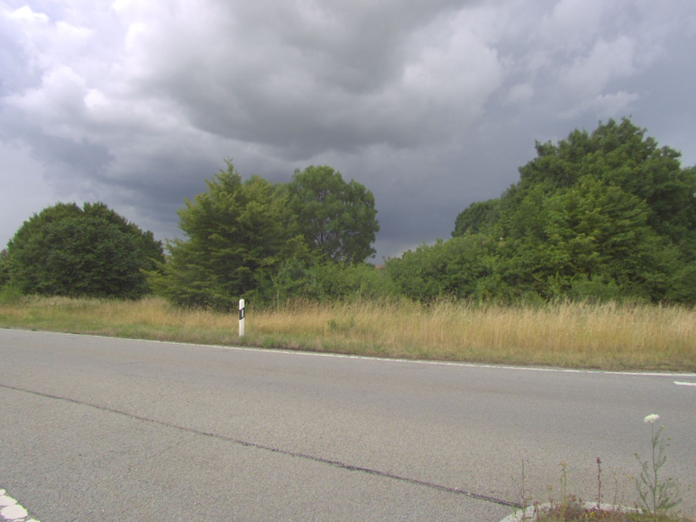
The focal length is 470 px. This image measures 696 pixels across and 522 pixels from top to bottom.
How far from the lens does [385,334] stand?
12.6m

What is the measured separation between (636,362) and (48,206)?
45.6 metres

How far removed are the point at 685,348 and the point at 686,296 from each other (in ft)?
45.8

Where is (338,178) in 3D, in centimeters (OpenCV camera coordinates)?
(-60, -487, 2827)

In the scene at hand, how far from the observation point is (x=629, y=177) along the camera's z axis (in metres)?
23.4

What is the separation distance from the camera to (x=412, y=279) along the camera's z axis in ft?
70.8

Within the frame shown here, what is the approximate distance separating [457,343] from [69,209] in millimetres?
40049

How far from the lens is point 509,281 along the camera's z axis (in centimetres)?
2115

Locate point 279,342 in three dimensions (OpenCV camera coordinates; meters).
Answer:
(-1.54, 1.79, 10.41)

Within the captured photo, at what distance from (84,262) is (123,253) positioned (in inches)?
122

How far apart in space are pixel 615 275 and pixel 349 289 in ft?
39.5

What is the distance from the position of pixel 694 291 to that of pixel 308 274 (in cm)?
1671

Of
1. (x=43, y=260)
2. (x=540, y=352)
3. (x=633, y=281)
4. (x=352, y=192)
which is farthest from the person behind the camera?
(x=43, y=260)

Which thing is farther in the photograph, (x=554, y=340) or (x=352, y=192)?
(x=352, y=192)

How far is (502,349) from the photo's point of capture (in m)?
10.6

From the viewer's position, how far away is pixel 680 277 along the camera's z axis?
67.2 ft

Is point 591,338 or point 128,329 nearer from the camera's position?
point 591,338

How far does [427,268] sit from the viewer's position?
70.2ft

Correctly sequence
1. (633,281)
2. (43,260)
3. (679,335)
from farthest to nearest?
(43,260)
(633,281)
(679,335)

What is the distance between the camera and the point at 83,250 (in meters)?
31.2

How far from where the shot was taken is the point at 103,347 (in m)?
10.3

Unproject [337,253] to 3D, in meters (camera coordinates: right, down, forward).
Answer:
(-0.59, -0.44, 25.80)
